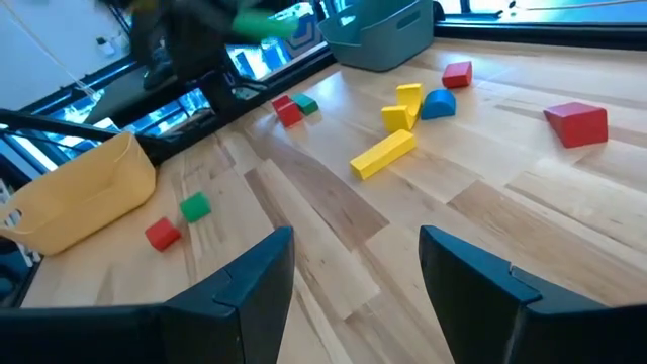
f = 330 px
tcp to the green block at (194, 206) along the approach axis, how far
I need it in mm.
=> Around 272mm.
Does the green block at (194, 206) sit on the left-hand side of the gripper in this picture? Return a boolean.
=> True
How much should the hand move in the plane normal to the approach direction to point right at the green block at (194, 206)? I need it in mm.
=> 177mm to the left; 114mm down.
